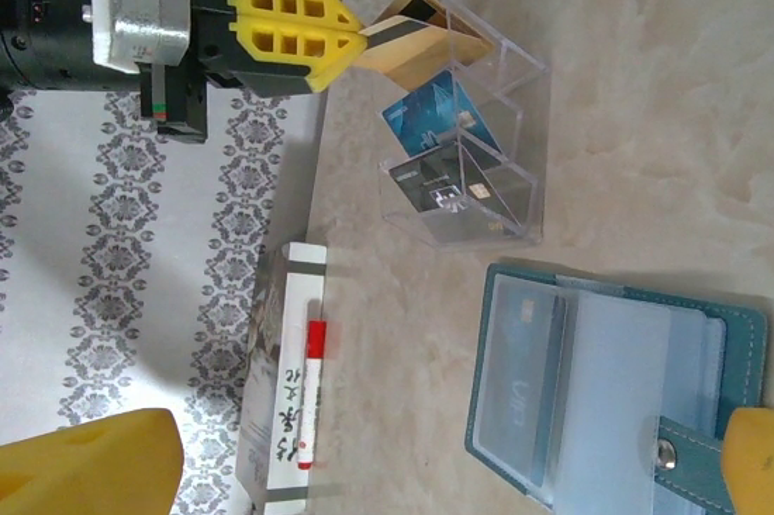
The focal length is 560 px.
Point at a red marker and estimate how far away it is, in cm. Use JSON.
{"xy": [307, 394], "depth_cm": 55.5}
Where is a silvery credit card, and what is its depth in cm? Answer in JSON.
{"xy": [521, 377], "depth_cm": 26.4}
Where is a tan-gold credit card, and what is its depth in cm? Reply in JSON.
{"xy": [415, 33], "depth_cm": 27.6}
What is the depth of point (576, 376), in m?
0.229
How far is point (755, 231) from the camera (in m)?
0.182
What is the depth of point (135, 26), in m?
0.185
